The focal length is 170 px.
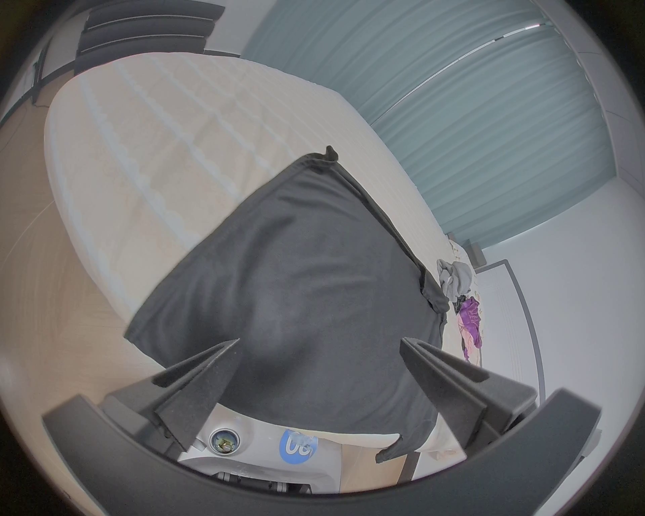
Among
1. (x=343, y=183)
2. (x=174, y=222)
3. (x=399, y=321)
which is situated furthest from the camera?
(x=343, y=183)

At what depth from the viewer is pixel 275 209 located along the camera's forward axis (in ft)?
0.692

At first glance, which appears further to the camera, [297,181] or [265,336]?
[297,181]

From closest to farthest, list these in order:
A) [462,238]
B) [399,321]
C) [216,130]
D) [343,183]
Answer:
[216,130] → [399,321] → [343,183] → [462,238]

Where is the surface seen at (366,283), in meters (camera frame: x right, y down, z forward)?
(0.073, 0.040, 0.277)

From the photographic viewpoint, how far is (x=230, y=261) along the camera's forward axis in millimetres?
154

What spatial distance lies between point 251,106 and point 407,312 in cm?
53.0

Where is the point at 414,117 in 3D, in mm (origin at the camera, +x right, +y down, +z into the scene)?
(752, -1150, 1070)

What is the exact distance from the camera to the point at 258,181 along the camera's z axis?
0.213m

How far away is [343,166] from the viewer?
1.306 feet

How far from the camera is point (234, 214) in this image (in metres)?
0.173

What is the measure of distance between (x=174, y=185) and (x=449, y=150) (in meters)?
1.780

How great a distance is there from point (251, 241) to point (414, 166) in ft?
5.502

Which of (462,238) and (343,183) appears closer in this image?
(343,183)

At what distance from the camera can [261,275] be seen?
0.556 feet

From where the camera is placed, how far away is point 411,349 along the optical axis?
0.077m

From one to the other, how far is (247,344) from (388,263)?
304 millimetres

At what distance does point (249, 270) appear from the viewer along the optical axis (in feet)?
0.533

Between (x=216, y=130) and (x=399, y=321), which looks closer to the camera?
(x=216, y=130)

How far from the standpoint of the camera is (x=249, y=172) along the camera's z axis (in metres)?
0.207

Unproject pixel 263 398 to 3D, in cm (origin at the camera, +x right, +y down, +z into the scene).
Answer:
(-5.2, 12.6, 12.6)

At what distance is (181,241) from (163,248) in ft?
0.059

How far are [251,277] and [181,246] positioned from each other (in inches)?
2.79
